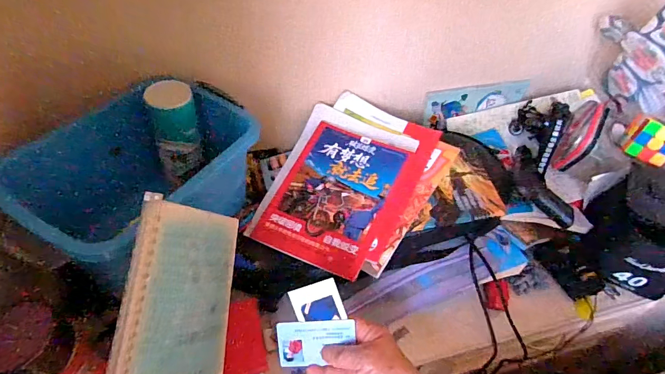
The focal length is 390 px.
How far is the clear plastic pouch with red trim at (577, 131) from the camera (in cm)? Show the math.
Edge pixels: (596, 101), (563, 171)
Actual span ≈ 13.0 cm
Span in the image = sqrt((596 - 563)^2 + (171 - 101)^2) = 77 px
Distance = focal length * actual span / span in the image = 390 * 13.0 / 77 = 65.8 cm
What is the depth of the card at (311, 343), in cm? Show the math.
Edge pixels: (277, 345), (356, 341)
Actual span ≈ 8.7 cm
Span in the image = sqrt((356 - 277)^2 + (345 - 341)^2) = 79 px
Distance = focal length * actual span / span in the image = 390 * 8.7 / 79 = 42.9 cm
